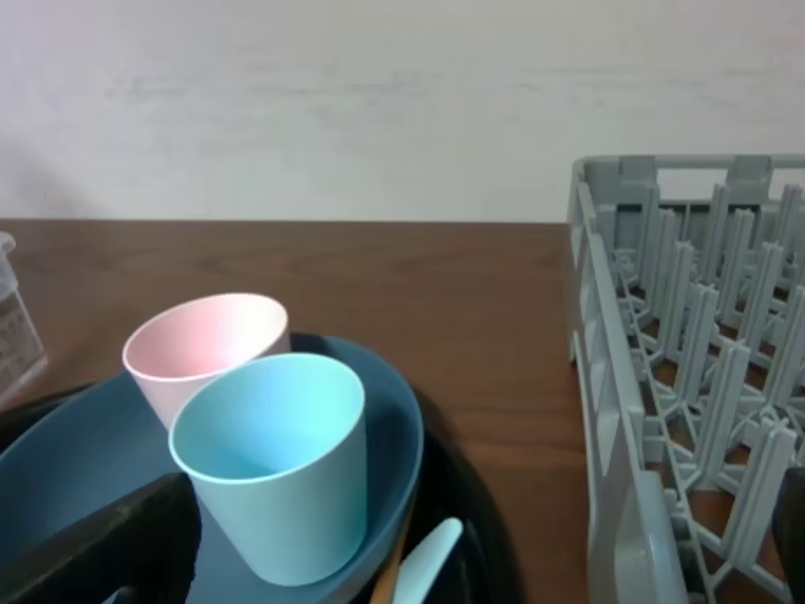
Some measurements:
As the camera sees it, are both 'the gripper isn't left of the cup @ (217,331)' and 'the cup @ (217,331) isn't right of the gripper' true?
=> yes
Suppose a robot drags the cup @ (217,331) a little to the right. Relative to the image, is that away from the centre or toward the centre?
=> toward the centre
